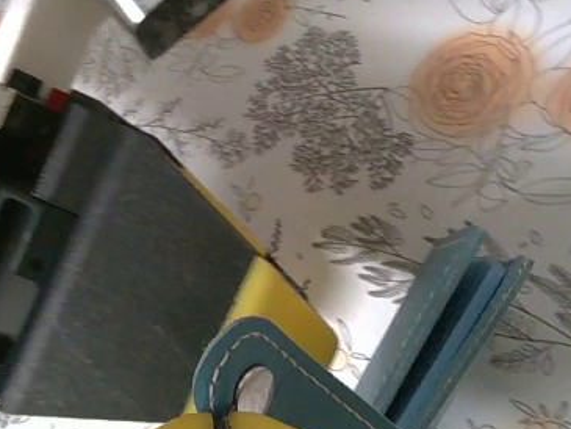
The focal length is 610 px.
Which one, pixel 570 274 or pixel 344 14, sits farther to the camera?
pixel 344 14

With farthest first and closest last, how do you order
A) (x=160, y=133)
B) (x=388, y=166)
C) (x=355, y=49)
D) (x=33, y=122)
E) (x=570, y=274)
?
(x=160, y=133)
(x=355, y=49)
(x=388, y=166)
(x=570, y=274)
(x=33, y=122)

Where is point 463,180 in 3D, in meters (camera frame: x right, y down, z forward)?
(0.058, -0.011, 0.208)

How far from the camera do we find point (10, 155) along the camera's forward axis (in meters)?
0.137

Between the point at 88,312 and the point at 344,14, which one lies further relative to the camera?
the point at 344,14

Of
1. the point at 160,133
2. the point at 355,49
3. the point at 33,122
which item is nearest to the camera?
the point at 33,122

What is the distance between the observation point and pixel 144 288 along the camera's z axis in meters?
0.114

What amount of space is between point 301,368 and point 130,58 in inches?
10.31

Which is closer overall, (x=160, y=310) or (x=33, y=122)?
(x=160, y=310)

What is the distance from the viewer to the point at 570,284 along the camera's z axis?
183mm

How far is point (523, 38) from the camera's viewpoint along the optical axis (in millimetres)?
212

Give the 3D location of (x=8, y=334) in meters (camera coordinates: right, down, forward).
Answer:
(-0.058, 0.025, 0.122)

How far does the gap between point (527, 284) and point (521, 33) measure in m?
0.085

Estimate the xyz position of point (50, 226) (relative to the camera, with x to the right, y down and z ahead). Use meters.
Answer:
(-0.046, 0.002, 0.115)

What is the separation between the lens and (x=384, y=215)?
21.9 centimetres

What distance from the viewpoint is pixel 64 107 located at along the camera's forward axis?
150mm

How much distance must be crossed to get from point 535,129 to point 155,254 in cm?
13.9

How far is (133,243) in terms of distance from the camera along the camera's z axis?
0.113 m

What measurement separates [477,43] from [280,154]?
0.083 meters

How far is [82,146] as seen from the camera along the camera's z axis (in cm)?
11.6

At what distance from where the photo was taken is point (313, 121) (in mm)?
246

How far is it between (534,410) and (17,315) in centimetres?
14.0

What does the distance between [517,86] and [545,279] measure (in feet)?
0.211
